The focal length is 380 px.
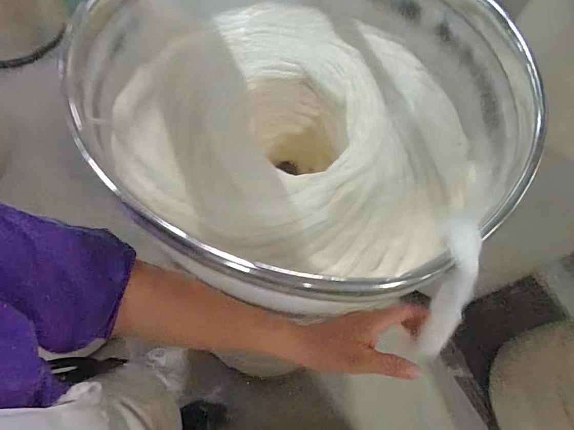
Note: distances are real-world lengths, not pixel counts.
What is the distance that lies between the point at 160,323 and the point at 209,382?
93.1 centimetres

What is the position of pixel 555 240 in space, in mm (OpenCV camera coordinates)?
(693, 65, 1017)

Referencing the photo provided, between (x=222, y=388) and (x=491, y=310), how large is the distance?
0.974m

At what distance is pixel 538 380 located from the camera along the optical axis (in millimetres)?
1137

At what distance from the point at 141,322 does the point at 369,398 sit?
1.326 meters

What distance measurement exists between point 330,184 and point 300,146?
0.526ft

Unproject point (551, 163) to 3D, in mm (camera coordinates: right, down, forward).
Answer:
(629, -123, 937)

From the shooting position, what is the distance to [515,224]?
3.431ft

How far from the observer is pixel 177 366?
3.872ft

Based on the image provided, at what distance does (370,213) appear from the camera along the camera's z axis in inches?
17.85

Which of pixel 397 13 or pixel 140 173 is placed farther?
pixel 397 13

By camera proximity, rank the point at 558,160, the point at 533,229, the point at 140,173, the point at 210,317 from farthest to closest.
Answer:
the point at 533,229 → the point at 558,160 → the point at 140,173 → the point at 210,317

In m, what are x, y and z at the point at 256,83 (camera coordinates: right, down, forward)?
(-0.043, -0.181, 0.518)

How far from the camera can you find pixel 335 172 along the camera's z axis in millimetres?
466

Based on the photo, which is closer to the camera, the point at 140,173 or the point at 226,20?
the point at 140,173

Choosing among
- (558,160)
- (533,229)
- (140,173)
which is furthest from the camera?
(533,229)

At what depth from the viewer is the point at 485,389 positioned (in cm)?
127.1

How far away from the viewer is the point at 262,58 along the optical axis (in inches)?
20.49

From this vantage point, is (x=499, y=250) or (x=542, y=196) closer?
(x=542, y=196)

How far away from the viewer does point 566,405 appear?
3.515ft

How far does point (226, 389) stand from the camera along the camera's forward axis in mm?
1179

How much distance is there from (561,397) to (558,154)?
0.677 m

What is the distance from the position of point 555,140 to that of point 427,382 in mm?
913
